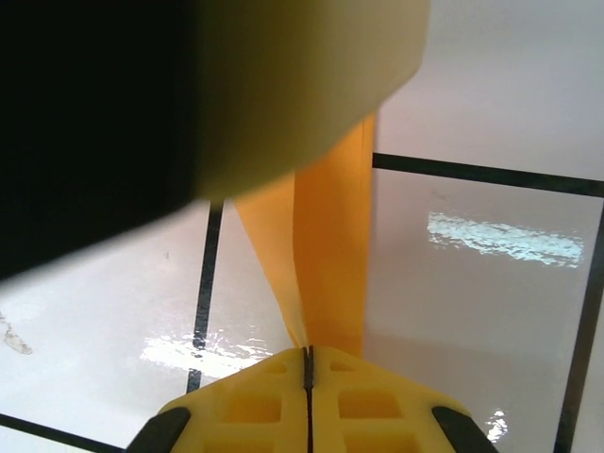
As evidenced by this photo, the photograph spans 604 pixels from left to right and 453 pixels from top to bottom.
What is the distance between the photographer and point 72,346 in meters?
0.12

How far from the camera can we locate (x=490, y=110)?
0.09 metres

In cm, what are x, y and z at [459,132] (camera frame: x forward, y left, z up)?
(9.4, -4.0, 2.5)

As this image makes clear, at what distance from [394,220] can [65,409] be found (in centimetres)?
12.0

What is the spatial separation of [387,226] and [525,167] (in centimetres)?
3.7

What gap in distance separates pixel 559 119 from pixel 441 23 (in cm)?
3.8

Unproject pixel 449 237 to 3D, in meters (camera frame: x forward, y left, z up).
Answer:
(0.096, -0.038, -0.002)

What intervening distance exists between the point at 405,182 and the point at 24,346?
0.13 metres

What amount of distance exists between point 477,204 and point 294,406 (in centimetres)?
6.6

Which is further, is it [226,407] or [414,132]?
[414,132]

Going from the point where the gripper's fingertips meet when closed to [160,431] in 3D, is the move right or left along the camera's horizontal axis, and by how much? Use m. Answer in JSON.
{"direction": "left", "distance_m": 0.024}

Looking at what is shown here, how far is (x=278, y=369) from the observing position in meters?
0.08

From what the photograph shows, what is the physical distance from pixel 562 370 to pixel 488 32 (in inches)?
3.41

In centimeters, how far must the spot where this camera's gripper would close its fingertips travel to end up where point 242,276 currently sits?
3.2

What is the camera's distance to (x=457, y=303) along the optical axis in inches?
3.80

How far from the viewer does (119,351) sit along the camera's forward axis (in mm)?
115

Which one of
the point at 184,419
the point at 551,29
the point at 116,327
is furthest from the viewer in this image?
the point at 116,327

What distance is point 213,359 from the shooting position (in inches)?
4.31

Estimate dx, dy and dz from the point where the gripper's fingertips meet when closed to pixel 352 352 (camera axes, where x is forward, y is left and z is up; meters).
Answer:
(0.008, -0.012, 0.001)

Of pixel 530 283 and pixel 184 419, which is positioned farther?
pixel 530 283

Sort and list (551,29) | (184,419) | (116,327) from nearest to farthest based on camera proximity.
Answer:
(184,419), (551,29), (116,327)

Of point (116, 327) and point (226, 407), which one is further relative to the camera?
point (116, 327)

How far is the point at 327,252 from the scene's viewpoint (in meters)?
0.10

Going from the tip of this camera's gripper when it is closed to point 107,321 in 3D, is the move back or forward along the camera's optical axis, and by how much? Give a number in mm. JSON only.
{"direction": "forward", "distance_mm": 22}

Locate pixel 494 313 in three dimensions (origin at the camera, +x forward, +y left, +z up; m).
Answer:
(0.095, -0.050, -0.021)

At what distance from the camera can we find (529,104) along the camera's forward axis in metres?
0.09

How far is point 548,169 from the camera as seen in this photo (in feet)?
0.30
